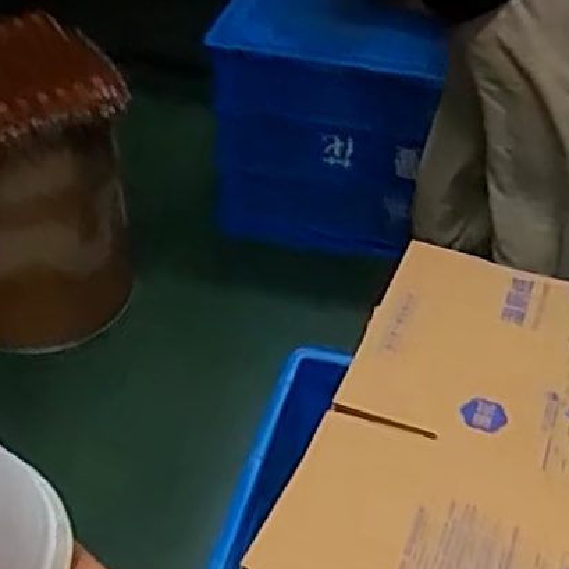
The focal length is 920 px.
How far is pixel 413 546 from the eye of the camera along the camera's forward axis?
39.3cm

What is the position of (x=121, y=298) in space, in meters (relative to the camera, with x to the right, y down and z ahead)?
(-0.312, 0.028, 1.776)

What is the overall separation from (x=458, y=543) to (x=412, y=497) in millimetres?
31

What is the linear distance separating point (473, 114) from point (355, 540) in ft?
4.058

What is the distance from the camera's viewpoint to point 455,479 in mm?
421

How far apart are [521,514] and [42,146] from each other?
4.772 ft

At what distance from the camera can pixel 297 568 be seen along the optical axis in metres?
0.384

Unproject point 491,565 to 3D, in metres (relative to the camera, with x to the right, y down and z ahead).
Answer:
(0.088, 0.120, 0.384)

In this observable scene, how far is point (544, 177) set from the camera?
1.479m

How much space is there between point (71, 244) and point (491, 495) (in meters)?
1.406

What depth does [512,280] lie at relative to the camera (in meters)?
0.532

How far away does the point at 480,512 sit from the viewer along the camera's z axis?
0.407 meters

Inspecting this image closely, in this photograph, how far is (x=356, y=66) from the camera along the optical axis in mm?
1803

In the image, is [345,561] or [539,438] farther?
[539,438]

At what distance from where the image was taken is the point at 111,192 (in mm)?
1756

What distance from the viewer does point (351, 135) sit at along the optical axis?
193.7 centimetres

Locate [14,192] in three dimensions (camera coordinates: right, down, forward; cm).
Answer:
(-48.3, -16.4, 166.9)

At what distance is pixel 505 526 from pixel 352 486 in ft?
0.231

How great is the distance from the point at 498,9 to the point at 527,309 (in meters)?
0.954
